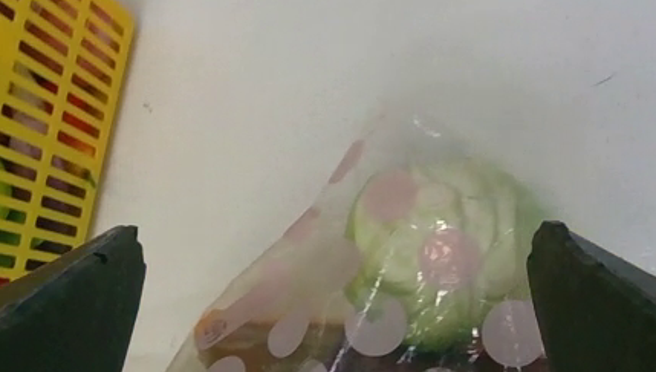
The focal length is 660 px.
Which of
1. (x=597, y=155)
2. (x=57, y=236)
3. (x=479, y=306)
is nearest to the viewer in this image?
(x=479, y=306)

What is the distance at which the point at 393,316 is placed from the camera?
307 millimetres

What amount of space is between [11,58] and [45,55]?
3.1cm

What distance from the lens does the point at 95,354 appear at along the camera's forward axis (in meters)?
0.122

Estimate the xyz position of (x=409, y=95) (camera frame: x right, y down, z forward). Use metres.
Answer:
(0.051, -0.059, 0.422)

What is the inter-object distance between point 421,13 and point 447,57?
39mm

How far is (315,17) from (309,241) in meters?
0.162

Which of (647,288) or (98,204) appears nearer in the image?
(647,288)

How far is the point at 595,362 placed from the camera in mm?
113

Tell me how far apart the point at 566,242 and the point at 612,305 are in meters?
0.026

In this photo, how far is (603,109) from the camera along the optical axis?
36.6cm

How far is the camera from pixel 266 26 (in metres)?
0.488

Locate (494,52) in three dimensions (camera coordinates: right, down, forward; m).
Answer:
(0.102, -0.083, 0.403)

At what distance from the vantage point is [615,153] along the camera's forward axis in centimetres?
35.8

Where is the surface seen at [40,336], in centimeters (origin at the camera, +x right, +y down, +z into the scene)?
(-4.3, 2.2, 10.0)

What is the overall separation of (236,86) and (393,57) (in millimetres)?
123

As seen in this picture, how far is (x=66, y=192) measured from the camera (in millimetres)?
476

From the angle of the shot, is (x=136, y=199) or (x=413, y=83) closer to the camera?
(x=413, y=83)

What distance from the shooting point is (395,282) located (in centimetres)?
31.2

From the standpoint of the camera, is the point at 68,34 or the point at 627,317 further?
the point at 68,34

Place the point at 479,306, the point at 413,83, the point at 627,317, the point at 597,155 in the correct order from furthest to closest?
1. the point at 413,83
2. the point at 597,155
3. the point at 479,306
4. the point at 627,317

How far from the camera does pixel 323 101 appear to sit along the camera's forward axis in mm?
451

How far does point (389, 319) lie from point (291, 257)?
134 mm
